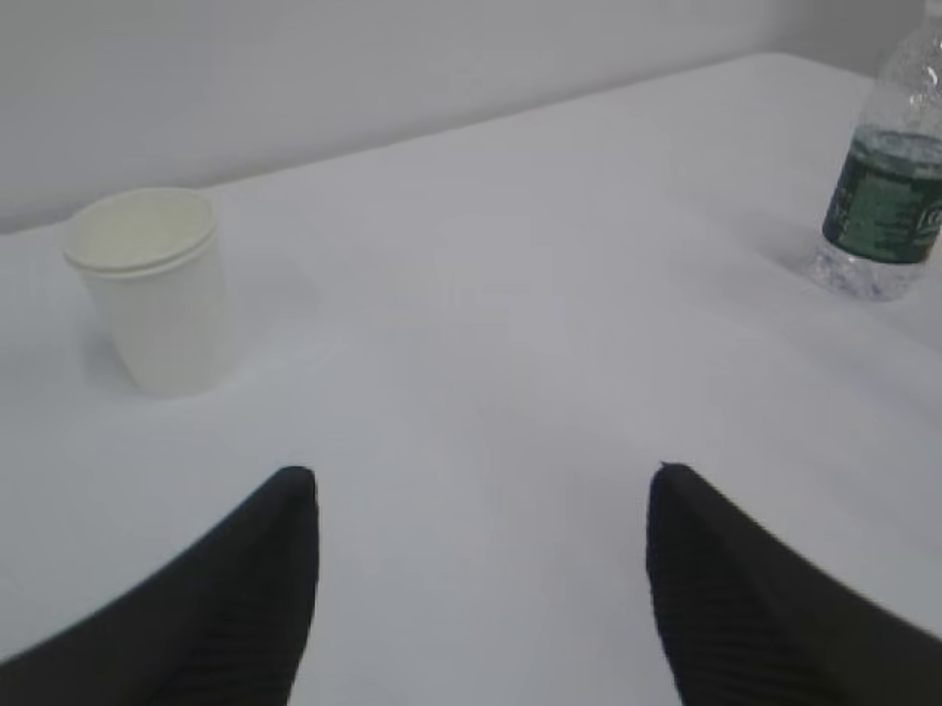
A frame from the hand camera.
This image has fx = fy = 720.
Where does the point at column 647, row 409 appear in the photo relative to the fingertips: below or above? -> Above.
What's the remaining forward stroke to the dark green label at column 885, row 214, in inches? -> 11.6
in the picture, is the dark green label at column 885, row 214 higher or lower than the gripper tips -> Higher.
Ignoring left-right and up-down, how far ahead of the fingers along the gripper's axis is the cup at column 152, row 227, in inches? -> 10.3
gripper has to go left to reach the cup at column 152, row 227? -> Yes.
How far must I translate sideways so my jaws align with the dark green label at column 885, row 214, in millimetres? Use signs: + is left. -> -222
